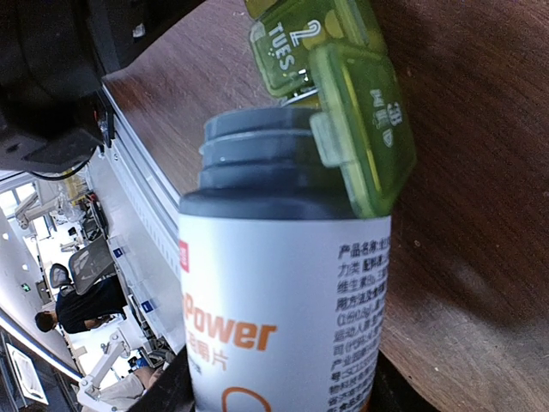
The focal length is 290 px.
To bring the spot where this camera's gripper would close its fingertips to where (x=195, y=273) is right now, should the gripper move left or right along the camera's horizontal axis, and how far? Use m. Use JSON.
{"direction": "left", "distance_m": 0.019}

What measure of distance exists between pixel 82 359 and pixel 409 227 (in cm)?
389.7

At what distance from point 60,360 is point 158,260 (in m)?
4.14

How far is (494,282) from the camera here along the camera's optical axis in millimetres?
79

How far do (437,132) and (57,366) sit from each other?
453.3cm

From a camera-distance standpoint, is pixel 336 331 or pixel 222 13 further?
pixel 222 13

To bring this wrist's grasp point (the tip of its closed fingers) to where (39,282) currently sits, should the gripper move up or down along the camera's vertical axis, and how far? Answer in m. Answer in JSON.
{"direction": "down", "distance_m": 1.073}

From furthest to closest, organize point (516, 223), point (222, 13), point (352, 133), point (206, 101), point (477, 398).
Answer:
point (206, 101) → point (222, 13) → point (477, 398) → point (516, 223) → point (352, 133)

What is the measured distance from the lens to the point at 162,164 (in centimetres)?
25.1

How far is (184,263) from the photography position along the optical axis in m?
0.06

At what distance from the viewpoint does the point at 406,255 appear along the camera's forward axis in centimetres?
10.4

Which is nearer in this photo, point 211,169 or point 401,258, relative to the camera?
point 211,169

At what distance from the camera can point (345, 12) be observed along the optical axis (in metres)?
0.07

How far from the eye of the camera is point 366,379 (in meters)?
0.06

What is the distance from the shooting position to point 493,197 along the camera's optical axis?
73 millimetres

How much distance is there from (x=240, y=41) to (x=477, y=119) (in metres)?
0.11

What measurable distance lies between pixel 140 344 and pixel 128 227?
60.2 centimetres

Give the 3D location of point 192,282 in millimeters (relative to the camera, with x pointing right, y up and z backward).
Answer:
(-18, -17, -59)

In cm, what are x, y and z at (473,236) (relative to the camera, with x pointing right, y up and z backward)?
(6.5, -1.1, -8.2)

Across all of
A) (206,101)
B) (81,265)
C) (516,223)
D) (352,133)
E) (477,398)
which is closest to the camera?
(352,133)

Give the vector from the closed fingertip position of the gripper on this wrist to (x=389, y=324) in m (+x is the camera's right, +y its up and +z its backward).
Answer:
(0.050, -0.001, -0.028)

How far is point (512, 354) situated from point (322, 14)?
0.450 feet

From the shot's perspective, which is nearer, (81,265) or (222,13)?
(222,13)

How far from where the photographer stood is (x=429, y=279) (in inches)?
3.91

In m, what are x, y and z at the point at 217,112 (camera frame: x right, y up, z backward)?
(-0.036, 0.054, -0.162)

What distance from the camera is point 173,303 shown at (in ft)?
1.31

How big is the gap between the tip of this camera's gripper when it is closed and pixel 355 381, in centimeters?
3.9
